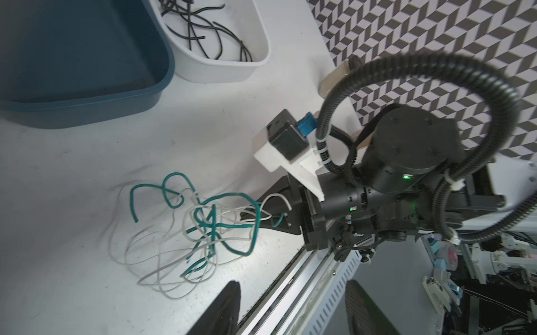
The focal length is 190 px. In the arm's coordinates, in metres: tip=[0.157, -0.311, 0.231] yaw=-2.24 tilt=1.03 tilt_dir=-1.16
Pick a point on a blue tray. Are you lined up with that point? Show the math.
Blue tray: at (86, 56)
Where the gripper would land if it went straight down: (187, 275)
Error right in the image: about -0.156 m
Error up in the image: about 0.227 m
Image right, in the arm's axes = (cos(yaw), sin(yaw)) = (cos(-2.24), sin(-2.24)) = (-0.620, -0.784)
Image up, in the arm's axes = (-sin(yaw), cos(yaw)) = (0.784, -0.620)
Move = error right * image right + error up * image up = -0.156 * (-0.620, -0.784) + 0.227 * (0.784, -0.620) = (0.275, -0.018) m
New position = tip + move = (0.157, -0.311) + (0.275, -0.018) = (0.432, -0.329) m
Length of the move = sqrt(0.275^2 + (-0.018)^2) = 0.276 m
Lined up (within 0.02 m)? 0.276 >= 0.02, so no
